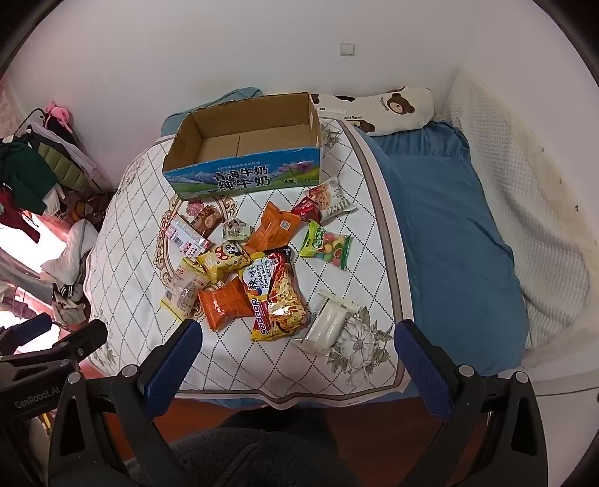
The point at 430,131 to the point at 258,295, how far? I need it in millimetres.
1214

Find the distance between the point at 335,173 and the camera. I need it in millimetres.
515

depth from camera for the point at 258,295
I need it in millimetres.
422

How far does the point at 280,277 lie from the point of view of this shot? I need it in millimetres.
425

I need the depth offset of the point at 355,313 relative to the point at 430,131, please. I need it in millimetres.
-568

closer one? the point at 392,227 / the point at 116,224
point at 392,227

